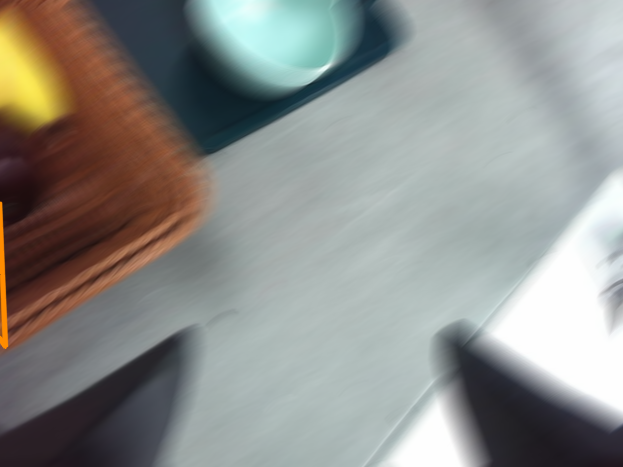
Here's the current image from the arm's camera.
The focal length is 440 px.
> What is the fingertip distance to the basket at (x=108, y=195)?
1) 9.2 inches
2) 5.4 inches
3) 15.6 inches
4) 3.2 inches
1) 9.2 inches
